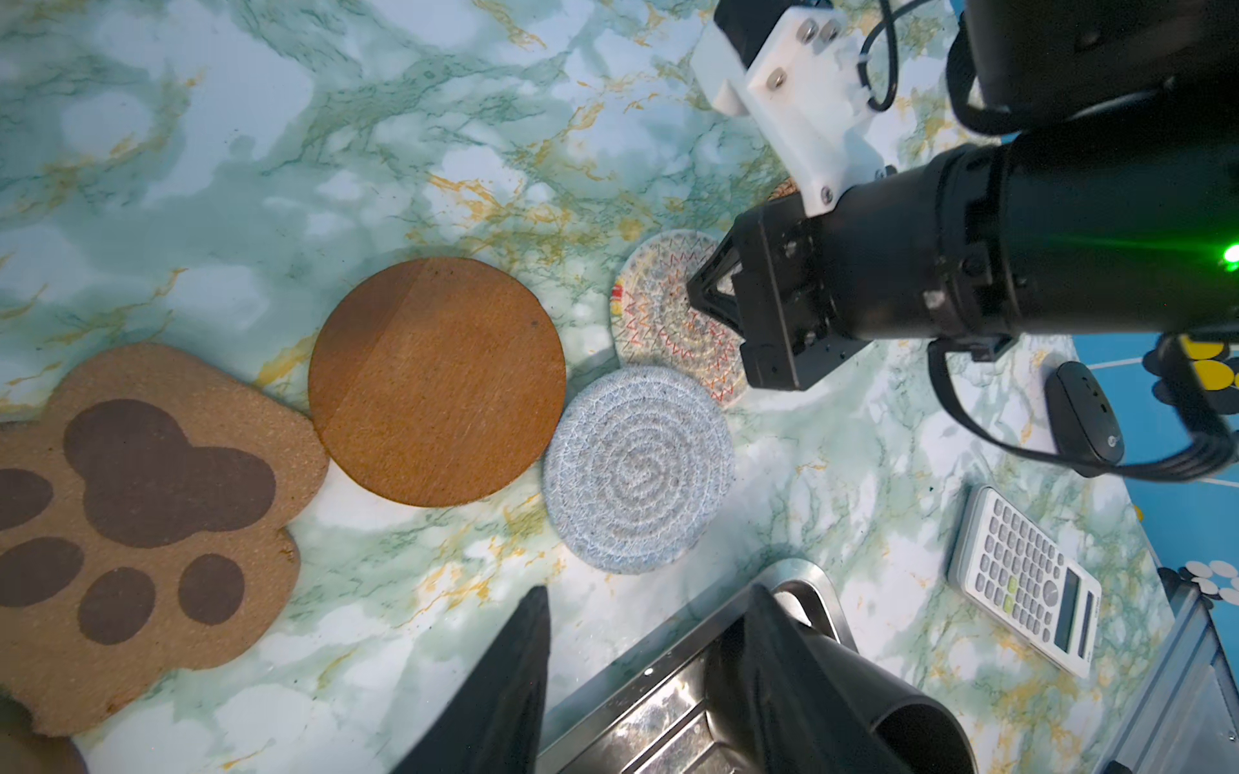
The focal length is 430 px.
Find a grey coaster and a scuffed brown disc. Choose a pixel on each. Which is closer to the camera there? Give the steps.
Grey coaster: at (639, 471), depth ≈ 24.5 cm
Scuffed brown disc: at (436, 364), depth ≈ 20.3 cm
Depths: 20.3 < 24.5
Closer to the camera: scuffed brown disc
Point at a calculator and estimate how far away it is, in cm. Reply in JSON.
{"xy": [1013, 571], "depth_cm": 33.4}
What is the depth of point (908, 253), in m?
0.134
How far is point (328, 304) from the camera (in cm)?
19.7
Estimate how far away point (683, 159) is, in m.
0.277
